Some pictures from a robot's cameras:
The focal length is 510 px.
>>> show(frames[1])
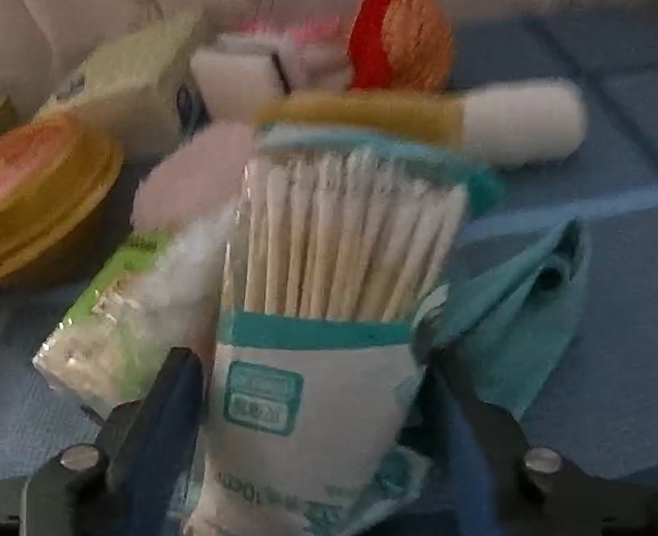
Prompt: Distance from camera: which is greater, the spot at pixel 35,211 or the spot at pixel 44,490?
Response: the spot at pixel 35,211

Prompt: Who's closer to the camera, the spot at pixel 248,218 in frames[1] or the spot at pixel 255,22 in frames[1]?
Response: the spot at pixel 248,218 in frames[1]

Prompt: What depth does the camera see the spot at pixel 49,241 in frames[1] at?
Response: 0.191 m

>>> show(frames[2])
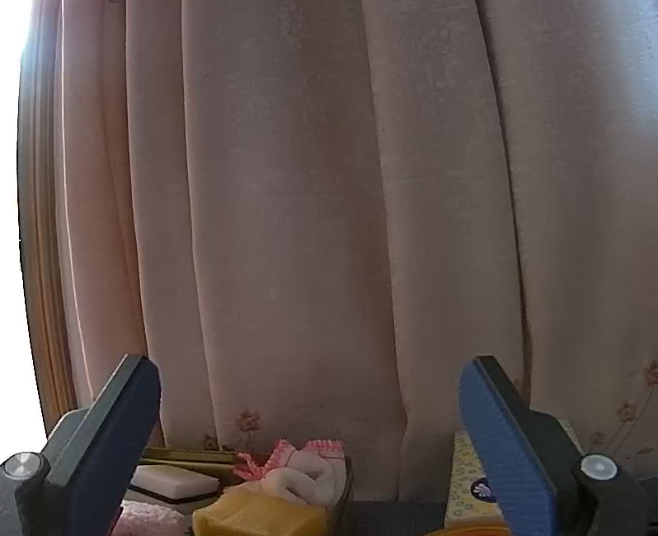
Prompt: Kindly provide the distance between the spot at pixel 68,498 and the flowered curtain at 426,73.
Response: 0.279 m

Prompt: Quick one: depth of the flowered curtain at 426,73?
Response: 0.279 m

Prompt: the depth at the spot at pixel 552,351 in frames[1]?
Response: 0.127 m

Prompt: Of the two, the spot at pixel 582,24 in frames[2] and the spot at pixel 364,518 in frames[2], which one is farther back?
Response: the spot at pixel 364,518 in frames[2]

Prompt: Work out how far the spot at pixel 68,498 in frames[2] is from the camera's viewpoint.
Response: 0.064 m

